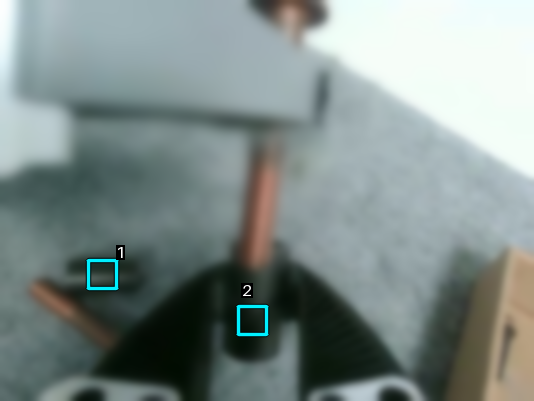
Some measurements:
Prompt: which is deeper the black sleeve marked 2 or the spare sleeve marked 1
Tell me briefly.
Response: The spare sleeve.

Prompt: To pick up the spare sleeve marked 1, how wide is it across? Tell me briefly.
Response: Close to 18 mm.

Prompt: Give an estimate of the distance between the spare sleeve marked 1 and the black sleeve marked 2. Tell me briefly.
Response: Looks like 109 mm.

